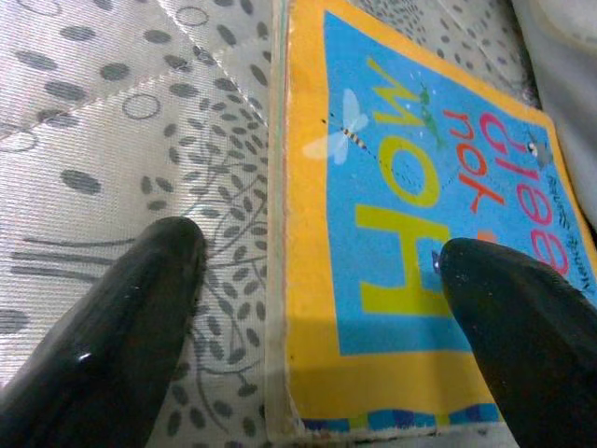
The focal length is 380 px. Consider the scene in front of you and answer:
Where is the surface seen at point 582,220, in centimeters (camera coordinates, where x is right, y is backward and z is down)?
(14.4, -19.2, -0.1)

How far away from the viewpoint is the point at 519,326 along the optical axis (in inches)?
2.80

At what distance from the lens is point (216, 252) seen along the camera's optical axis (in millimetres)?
101

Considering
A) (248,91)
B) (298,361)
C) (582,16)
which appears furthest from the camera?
(582,16)

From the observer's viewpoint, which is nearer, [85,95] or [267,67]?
[85,95]

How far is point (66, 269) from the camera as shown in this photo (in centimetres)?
8.4

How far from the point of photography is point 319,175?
115 millimetres

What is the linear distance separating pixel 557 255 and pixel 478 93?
0.085m

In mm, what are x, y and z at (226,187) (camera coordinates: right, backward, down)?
(-21, -109, -10)

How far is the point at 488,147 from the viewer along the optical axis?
6.77 inches

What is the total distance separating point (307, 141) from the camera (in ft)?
0.388

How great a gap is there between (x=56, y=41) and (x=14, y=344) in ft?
0.251

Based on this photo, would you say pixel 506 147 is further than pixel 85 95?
Yes

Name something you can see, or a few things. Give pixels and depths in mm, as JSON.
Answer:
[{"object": "cover", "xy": [410, 187], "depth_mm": 132}]

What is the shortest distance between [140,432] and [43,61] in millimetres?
92

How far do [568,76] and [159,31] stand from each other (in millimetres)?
226

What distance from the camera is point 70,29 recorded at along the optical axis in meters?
0.103

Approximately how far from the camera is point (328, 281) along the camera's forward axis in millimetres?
103
